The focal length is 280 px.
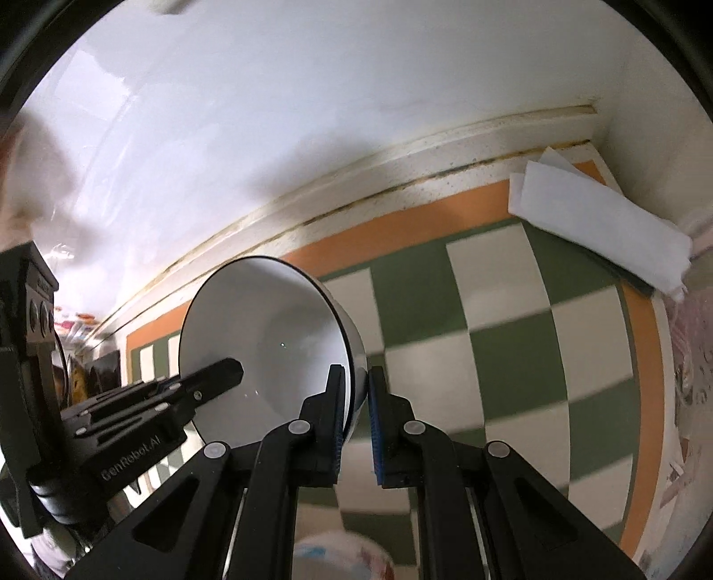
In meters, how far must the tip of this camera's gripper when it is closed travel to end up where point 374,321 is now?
0.10

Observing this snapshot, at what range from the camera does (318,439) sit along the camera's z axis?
0.07 m

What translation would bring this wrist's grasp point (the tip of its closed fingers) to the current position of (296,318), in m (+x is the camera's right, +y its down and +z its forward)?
(-0.035, -0.026, 0.023)

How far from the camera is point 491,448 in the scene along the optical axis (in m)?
0.06

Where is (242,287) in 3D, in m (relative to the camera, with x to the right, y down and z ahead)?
(-0.060, -0.007, 0.136)

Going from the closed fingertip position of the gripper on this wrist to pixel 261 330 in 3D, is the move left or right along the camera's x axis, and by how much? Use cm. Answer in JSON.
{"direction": "left", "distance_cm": 5.4}

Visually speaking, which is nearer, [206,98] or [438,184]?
[206,98]

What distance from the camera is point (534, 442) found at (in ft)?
0.51

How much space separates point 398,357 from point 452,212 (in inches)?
5.10

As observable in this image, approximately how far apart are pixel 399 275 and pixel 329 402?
0.505 feet

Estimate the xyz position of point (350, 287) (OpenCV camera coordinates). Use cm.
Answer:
(-0.5, -1.1, 24.3)

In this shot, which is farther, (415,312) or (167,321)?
(167,321)

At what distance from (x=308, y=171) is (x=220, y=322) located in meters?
0.15

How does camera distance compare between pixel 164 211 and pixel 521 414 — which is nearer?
pixel 521 414

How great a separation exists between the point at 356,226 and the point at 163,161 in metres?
0.18

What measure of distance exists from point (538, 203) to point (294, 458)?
229 millimetres

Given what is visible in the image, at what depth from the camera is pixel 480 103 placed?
15.5 centimetres

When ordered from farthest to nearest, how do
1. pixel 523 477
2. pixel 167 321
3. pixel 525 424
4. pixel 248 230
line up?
1. pixel 167 321
2. pixel 248 230
3. pixel 525 424
4. pixel 523 477

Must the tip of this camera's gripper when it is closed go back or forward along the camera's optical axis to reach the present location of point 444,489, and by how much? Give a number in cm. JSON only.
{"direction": "back", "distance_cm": 8.0}

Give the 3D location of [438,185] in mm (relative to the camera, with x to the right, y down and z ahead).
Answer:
(74, -103, 222)

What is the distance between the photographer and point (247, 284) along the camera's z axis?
0.14m

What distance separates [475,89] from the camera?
0.14m

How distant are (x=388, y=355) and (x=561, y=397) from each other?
0.15 m

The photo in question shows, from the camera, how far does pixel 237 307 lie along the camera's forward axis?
0.459 feet

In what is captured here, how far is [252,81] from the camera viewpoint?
0.12 meters

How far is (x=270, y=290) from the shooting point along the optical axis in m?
0.14

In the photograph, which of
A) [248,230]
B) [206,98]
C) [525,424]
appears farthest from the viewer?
[248,230]
